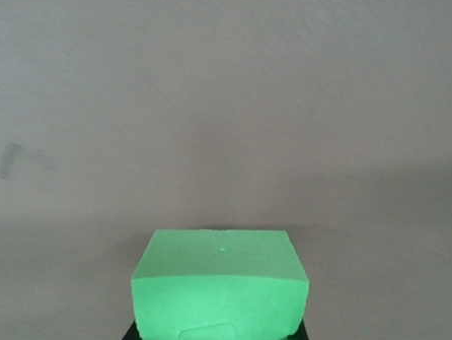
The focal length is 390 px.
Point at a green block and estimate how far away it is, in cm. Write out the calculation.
Location: (218, 295)
Endpoints: (140, 331), (294, 331)
Apparent size = 294 - 140 = 154 px
Actual size: about 5.4 cm
Depth = focal length * actual size / apparent size = 390 * 5.4 / 154 = 13.7 cm
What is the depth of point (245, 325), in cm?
13.6
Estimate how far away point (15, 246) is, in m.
0.211
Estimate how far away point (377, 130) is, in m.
0.208
